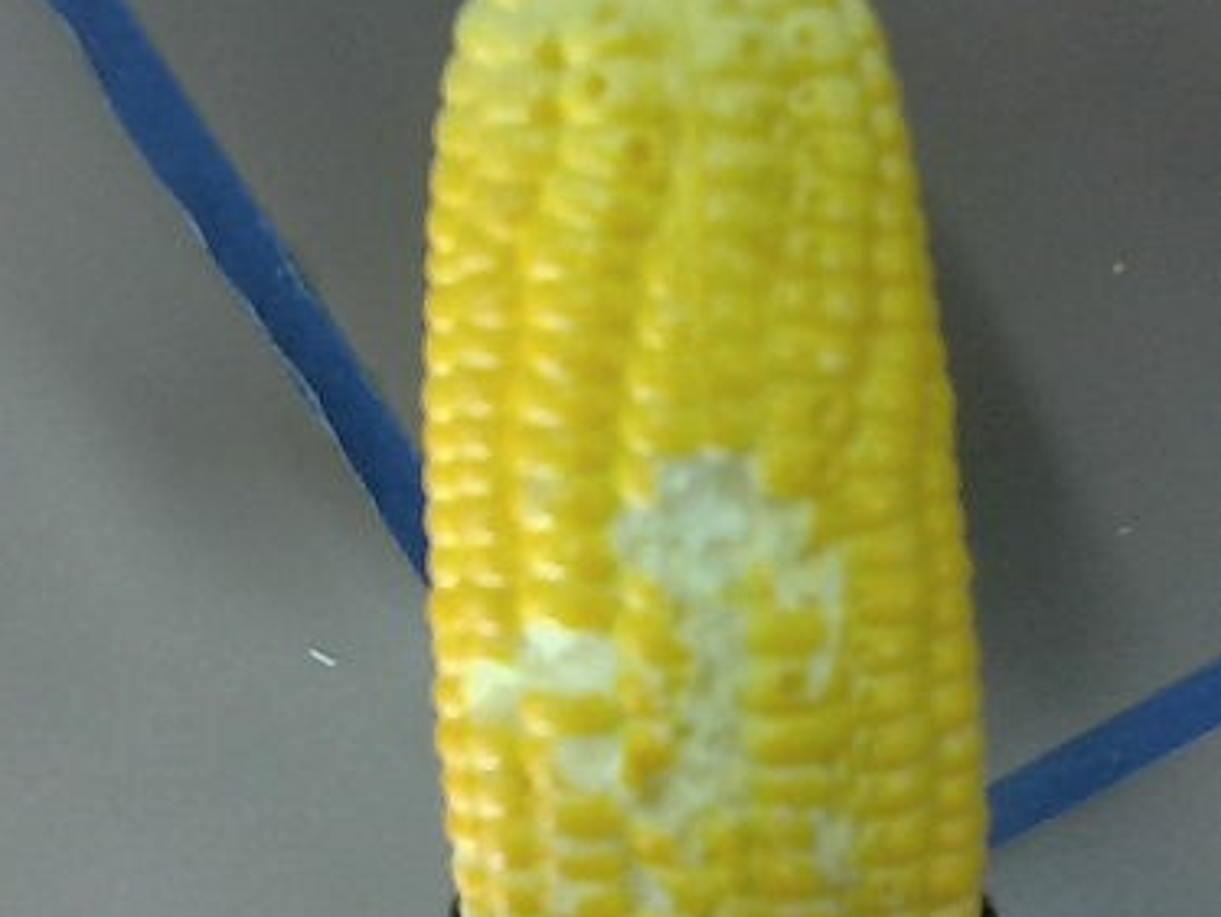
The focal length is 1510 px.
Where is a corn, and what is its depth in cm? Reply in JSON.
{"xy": [703, 634], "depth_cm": 12.0}
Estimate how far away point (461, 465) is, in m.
0.128
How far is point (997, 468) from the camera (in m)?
0.228
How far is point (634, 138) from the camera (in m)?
0.119
